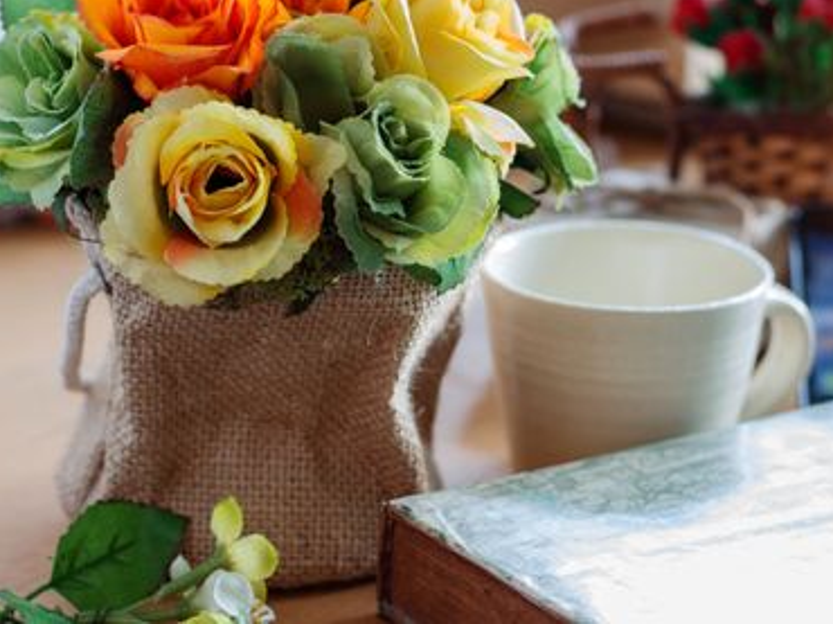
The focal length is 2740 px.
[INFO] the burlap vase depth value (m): 0.823
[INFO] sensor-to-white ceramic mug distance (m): 0.856
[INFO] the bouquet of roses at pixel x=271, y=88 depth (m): 0.782
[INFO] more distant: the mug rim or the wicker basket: wicker basket
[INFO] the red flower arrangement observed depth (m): 1.081
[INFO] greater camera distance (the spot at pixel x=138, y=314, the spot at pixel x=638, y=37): spot at pixel x=638, y=37
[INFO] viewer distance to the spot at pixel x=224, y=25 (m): 0.779
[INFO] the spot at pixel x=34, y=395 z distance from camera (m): 0.984
